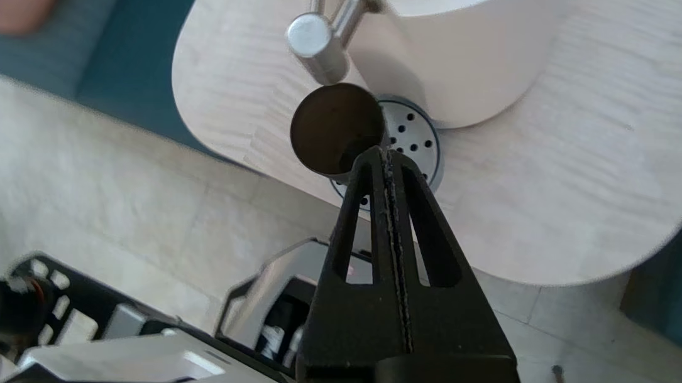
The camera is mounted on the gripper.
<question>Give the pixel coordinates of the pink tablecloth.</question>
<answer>I'd need a view that shows the pink tablecloth, and this one doesn't.</answer>
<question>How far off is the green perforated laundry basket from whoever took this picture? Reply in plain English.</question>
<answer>I don't see a green perforated laundry basket.</answer>
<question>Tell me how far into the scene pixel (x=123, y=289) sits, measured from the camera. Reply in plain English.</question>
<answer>Pixel (x=123, y=289) sits about 151.4 cm away.</answer>
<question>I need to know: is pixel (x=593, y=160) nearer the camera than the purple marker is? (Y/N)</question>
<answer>The camera can't see the purple marker from here.</answer>
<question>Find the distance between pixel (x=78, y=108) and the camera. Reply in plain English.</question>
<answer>It's 173.3 cm away.</answer>
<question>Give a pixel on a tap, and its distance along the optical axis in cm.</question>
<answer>(x=319, y=46), 21.1 cm</answer>
